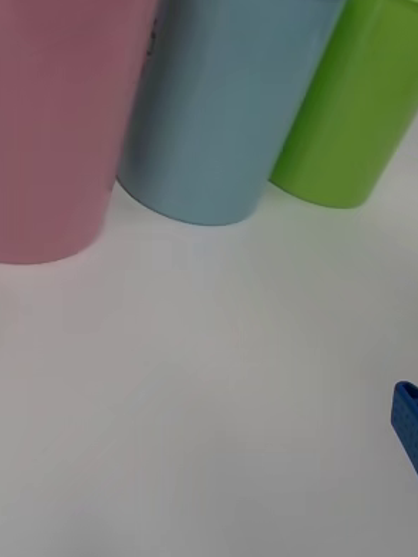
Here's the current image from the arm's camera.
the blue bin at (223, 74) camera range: 17 in
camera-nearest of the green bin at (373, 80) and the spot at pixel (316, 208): The green bin at (373, 80)
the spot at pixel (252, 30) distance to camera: 16 in
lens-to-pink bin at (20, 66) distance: 12 in
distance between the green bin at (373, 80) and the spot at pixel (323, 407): 12 in
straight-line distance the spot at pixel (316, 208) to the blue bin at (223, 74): 9 in
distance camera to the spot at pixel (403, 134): 23 in
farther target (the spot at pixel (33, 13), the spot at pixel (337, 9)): The spot at pixel (337, 9)
